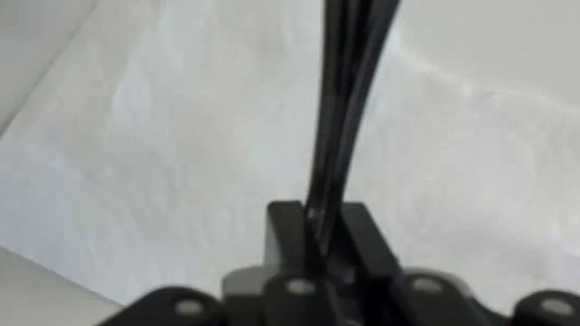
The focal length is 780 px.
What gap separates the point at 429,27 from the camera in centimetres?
24.7

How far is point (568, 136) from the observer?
28.0cm

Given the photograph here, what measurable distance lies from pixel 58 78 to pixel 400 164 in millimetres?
117

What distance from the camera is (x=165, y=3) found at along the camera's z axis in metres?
0.223

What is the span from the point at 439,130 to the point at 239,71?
7.1 centimetres

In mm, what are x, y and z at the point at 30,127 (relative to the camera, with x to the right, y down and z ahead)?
(-80, -11, 232)

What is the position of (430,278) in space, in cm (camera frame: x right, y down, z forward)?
(2.3, 1.9, 13.5)

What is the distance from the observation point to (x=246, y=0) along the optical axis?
228 mm

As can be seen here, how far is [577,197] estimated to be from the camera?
0.294 metres

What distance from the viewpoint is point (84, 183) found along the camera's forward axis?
0.246 m

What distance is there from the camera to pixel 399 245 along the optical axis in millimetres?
288

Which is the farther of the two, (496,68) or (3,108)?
(496,68)

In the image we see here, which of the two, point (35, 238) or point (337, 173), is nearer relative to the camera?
point (337, 173)

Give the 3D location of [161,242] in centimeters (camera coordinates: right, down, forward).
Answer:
(-4.4, 2.7, 26.5)

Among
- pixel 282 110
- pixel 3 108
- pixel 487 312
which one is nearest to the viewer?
pixel 487 312

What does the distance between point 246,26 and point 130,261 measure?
0.092 m

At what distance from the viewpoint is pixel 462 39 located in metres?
0.251

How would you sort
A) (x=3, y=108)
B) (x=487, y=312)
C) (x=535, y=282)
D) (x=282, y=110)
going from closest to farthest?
1. (x=487, y=312)
2. (x=3, y=108)
3. (x=282, y=110)
4. (x=535, y=282)

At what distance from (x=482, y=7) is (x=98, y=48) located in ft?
0.380

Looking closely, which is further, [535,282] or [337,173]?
[535,282]

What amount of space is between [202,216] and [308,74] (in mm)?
61

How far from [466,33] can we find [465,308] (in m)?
0.141

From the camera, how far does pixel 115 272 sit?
0.876ft
